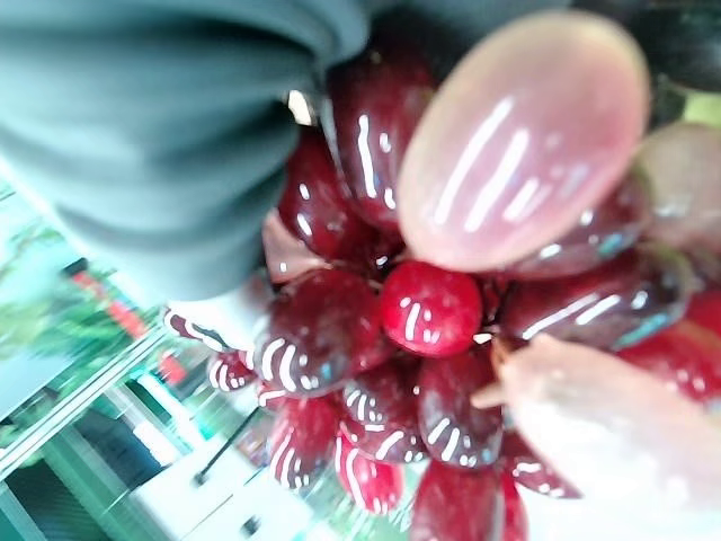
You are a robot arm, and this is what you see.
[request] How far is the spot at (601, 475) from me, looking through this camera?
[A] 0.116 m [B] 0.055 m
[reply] [B]
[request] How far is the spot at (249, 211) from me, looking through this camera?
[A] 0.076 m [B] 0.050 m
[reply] [A]
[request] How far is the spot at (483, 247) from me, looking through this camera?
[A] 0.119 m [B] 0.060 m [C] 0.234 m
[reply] [B]
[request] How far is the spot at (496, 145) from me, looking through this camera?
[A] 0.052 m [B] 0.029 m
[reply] [A]
